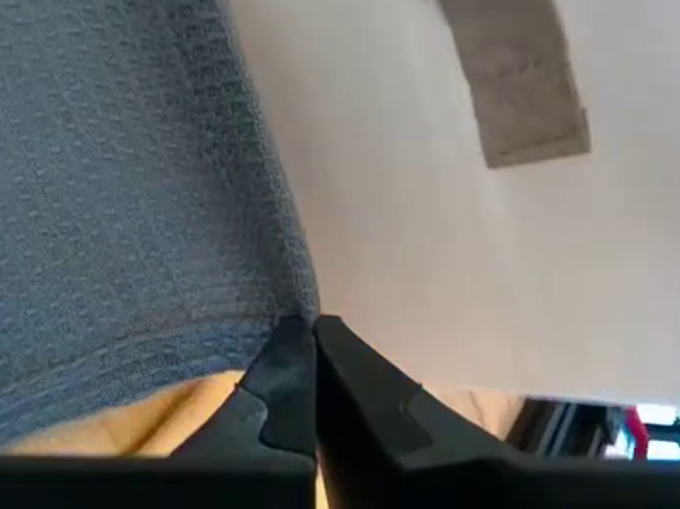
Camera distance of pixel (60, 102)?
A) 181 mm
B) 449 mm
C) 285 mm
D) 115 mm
D) 115 mm
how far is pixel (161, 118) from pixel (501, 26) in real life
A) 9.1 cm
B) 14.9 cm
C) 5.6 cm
A) 9.1 cm
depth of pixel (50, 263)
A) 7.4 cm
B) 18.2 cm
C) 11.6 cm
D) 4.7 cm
C) 11.6 cm
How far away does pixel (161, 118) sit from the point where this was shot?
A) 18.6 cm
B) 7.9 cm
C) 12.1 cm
C) 12.1 cm
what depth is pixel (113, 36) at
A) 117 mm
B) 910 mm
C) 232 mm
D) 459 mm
A) 117 mm
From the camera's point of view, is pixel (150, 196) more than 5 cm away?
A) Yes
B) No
A) Yes
